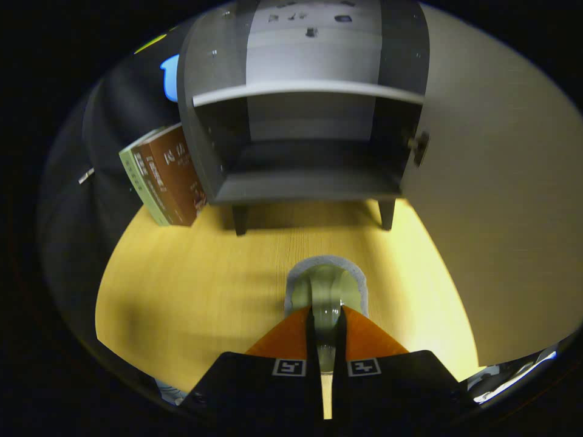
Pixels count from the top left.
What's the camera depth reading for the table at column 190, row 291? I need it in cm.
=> ~32.5 cm.
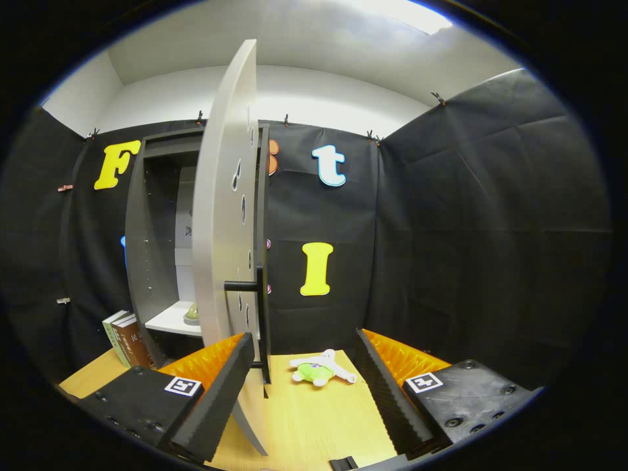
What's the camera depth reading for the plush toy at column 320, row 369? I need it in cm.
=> ~61.1 cm.
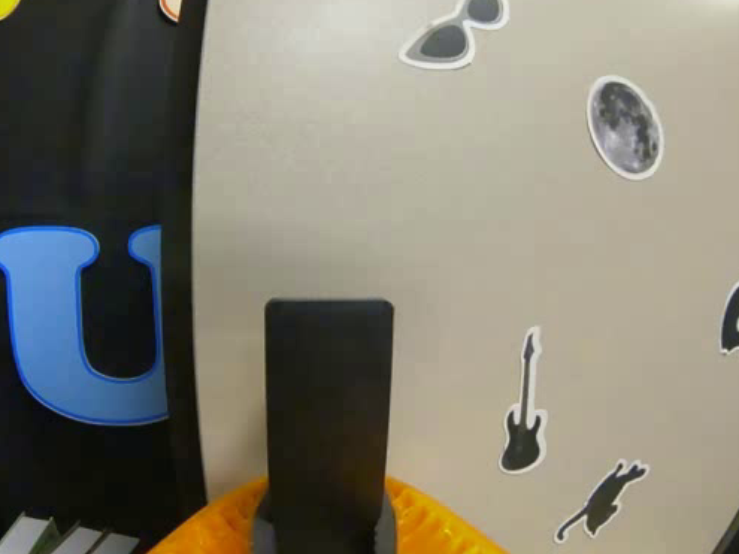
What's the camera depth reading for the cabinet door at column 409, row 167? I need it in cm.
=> ~16.0 cm.
